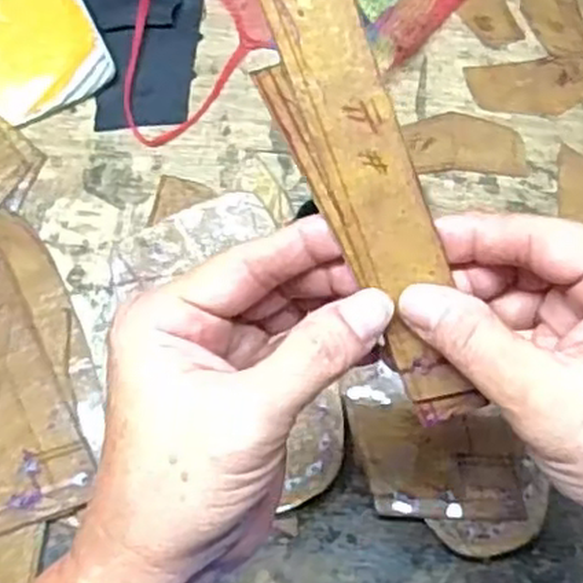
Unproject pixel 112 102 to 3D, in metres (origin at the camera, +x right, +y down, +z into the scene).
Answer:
(-0.105, -0.112, 0.490)

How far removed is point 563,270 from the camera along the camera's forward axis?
0.744 ft

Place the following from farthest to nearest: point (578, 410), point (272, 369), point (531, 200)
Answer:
point (531, 200) > point (272, 369) > point (578, 410)

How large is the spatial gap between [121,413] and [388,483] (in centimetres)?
20.4

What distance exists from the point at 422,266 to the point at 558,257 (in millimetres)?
42

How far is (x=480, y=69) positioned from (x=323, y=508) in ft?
0.88

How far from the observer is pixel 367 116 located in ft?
0.76

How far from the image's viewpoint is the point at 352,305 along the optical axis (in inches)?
9.66

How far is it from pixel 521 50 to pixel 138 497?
0.37 m

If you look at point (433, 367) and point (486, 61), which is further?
point (486, 61)

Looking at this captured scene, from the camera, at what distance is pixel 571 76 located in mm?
479

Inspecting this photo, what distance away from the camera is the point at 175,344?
0.24 m

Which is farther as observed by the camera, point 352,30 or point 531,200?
point 531,200

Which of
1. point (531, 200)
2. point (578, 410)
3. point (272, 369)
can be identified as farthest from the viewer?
point (531, 200)

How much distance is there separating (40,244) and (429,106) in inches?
9.22

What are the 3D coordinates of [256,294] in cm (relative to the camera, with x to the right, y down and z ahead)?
(-1.0, 0.1, 25.4)

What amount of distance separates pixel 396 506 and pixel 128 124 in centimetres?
25.9

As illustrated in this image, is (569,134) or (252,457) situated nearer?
(252,457)

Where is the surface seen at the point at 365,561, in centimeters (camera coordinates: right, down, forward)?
(3.7, 13.0, 41.5)

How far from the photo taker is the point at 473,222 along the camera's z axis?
0.24 meters

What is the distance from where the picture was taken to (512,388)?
0.22 meters

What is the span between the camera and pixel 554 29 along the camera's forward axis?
48.6 centimetres

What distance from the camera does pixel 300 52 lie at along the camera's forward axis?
0.23 metres
